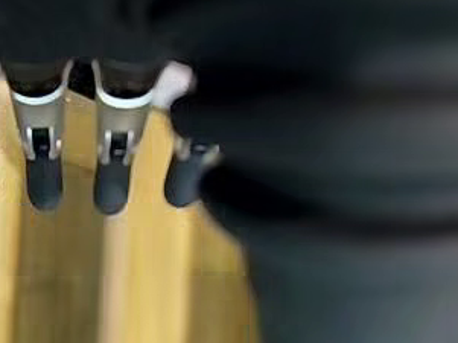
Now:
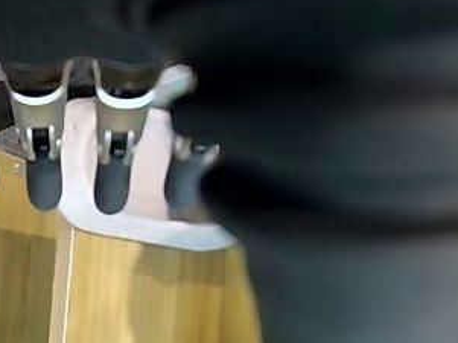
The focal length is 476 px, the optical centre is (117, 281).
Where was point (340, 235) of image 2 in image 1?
on the gripper
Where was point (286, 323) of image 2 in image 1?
on the gripper
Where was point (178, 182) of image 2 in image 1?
on the gripper
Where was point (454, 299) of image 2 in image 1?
on the gripper
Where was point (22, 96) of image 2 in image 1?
on the gripper
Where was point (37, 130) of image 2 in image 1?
on the gripper
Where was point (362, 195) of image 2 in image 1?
on the gripper
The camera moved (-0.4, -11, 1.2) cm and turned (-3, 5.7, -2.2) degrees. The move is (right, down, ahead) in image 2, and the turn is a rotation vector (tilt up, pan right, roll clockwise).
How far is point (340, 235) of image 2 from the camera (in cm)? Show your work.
In image 1: it moves with the camera, so can't triangulate
Estimated depth ≈ 5.9 cm
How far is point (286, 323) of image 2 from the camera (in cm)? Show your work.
In image 1: it moves with the camera, so can't triangulate
Estimated depth ≈ 7.4 cm
